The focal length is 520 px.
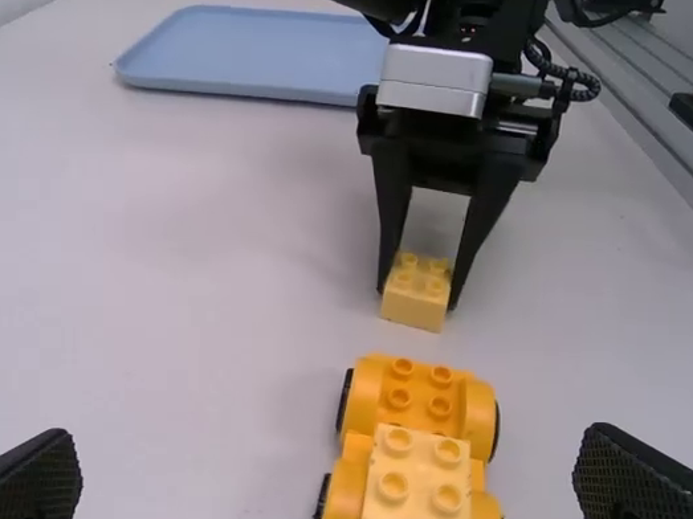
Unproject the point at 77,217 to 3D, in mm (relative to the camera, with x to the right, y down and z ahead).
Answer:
(-164, -25, 307)

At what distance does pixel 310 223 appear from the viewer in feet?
1.08

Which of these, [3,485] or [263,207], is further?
[263,207]

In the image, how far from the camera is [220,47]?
1.865 feet

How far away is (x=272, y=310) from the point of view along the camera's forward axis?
0.869ft

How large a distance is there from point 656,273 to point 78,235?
0.35 meters

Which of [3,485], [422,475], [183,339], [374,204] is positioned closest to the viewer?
[3,485]

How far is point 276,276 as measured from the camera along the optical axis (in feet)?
0.94

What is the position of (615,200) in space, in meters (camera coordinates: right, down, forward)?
(0.200, -0.044, 0.392)

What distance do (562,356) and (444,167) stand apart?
11.2 cm

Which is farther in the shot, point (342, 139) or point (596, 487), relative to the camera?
point (342, 139)

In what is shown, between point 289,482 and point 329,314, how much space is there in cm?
9.3

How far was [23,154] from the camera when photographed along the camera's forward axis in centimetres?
35.8

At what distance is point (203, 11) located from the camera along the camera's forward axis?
2.179 feet

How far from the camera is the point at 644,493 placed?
7.6 cm

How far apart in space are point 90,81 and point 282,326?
356 mm

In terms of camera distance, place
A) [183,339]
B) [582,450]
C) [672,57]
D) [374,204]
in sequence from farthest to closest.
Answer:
1. [672,57]
2. [374,204]
3. [183,339]
4. [582,450]

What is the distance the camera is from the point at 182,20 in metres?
0.63

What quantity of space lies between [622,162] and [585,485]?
0.42 metres

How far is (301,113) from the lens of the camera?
45.9cm

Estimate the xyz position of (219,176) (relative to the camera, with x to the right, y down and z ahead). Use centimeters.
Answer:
(-8.9, -5.8, 36.1)

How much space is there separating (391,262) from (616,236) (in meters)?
0.18
